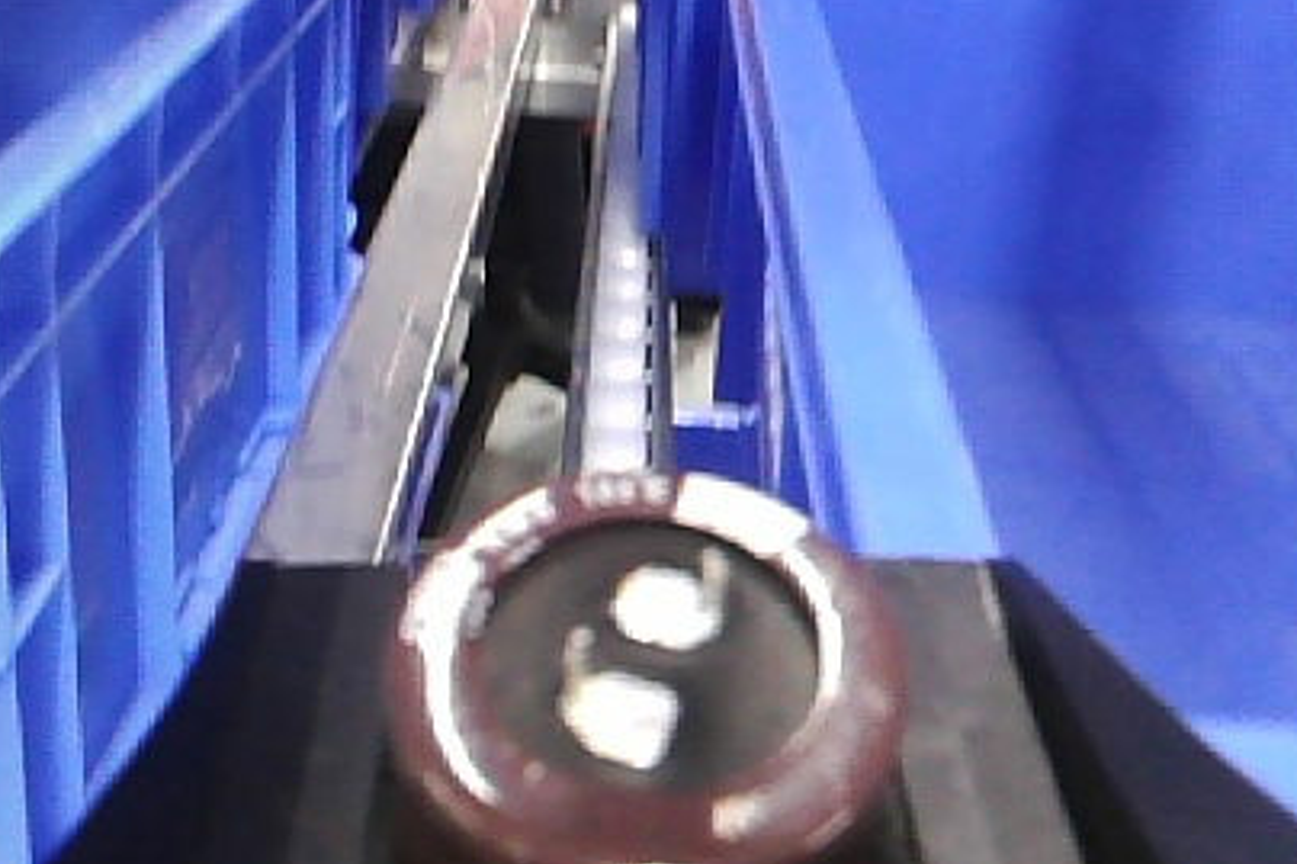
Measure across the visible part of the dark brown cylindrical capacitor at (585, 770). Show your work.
True span ≈ 2.5 cm
Edges: (399, 770), (890, 770)
Apparent span = 890 − 399 = 491 px
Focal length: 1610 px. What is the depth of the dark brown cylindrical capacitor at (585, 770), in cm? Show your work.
Distance from the camera = focal length × true span / apparent span = 1610 × 2.5 / 491 = 8.2 cm
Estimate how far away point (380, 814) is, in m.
0.09
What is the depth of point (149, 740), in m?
0.09
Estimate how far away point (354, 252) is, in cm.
68.2
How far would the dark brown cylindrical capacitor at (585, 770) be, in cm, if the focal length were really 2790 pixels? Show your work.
Distance from the camera = focal length × true span / apparent span = 2790 × 2.5 / 491 = 14.2 cm
